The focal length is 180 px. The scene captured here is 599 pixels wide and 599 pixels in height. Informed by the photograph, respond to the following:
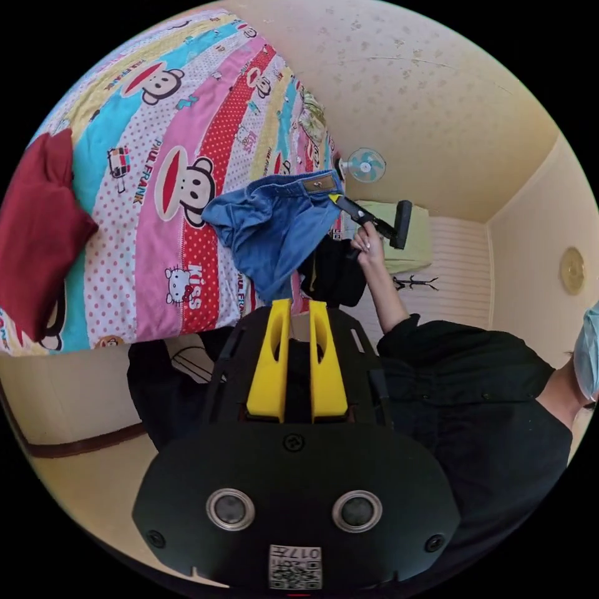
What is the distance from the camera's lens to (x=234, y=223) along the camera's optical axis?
1.355 feet

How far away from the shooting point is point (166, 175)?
25.6 centimetres

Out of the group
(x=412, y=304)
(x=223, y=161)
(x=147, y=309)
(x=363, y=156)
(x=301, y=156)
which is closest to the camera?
(x=147, y=309)

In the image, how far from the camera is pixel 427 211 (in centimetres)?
199.6

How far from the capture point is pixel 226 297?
45.9 centimetres

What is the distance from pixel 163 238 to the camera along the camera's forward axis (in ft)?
0.946

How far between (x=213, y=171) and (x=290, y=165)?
0.498 metres

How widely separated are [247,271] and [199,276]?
154 mm

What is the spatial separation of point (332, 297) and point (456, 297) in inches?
104.12

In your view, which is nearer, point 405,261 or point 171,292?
point 171,292

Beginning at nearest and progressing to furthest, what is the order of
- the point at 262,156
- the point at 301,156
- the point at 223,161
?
the point at 223,161
the point at 262,156
the point at 301,156

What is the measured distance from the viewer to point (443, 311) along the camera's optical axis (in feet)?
7.384

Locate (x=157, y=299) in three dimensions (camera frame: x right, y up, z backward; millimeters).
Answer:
(-294, 13, -288)

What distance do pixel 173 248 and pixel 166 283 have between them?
78 millimetres

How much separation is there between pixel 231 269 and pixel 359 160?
160.8cm

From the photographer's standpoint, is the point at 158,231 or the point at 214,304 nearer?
the point at 158,231

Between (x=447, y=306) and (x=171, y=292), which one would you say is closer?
(x=171, y=292)

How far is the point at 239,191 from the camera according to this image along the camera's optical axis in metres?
0.436

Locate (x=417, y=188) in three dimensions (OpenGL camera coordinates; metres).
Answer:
(1.484, 1.503, -1.663)

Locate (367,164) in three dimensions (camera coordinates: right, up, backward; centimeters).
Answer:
(59.8, 126.8, -121.5)

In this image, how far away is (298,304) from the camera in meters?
0.864

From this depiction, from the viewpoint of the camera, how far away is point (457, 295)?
6.997 ft

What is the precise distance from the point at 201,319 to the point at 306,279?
570 millimetres
